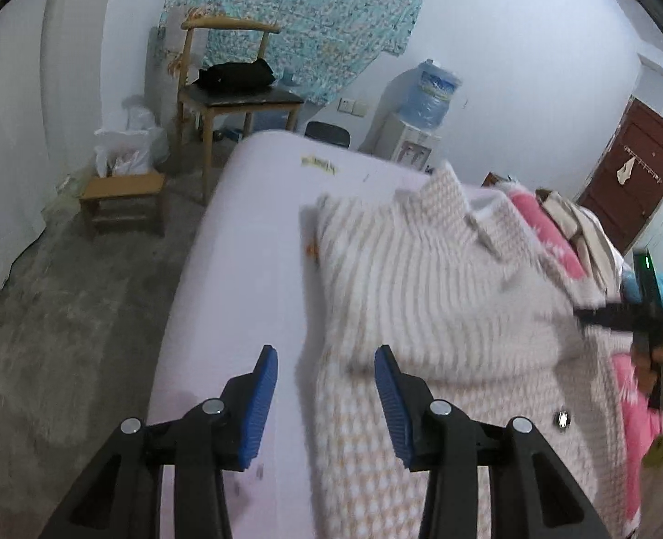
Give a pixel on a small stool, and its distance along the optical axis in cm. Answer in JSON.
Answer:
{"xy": [124, 197], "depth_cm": 65.9}

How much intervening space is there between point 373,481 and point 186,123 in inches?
59.55

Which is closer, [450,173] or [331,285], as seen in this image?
[331,285]

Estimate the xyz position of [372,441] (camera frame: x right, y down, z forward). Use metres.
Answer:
(0.028, 0.112, 0.160)

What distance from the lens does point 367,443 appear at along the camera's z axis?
158mm

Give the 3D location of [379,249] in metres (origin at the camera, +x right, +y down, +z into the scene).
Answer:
(0.046, -0.020, 0.272)

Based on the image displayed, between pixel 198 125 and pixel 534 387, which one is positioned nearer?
pixel 534 387

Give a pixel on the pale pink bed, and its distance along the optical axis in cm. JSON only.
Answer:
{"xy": [248, 234], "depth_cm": 26.5}

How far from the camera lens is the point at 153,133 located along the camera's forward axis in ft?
3.17

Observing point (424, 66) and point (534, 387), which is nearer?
point (534, 387)

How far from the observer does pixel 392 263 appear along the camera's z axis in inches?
10.49

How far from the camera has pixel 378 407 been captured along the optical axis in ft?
0.59

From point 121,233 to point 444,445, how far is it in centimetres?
103.5

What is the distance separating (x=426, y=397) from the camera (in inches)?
3.17

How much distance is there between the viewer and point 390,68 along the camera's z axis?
1256 millimetres

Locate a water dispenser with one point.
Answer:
(418, 114)

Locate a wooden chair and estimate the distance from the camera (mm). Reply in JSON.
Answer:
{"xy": [230, 91], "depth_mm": 806}

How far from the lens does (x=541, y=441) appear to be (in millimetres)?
51

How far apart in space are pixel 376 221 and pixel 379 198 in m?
0.10

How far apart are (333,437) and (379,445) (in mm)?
34

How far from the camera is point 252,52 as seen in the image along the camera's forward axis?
1.09 m
